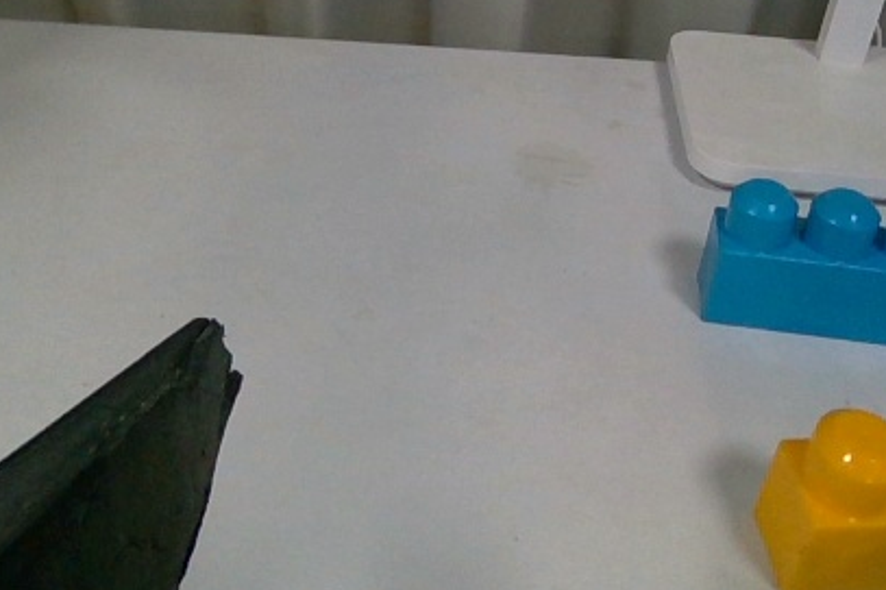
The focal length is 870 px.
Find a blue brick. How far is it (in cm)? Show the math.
Pixel: (834, 275)
Opposite edges: (823, 336), (841, 189)
Apparent span = √((841 − 823)² + (336 − 189)²) = 148 px
True span ≈ 6.2 cm
Depth = focal length × true span / apparent span = 870 × 6.2 / 148 = 36.4 cm
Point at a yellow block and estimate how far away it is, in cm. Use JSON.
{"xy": [863, 506], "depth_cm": 24.2}
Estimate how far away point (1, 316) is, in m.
0.347
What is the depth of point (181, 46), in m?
0.556
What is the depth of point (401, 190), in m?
0.437
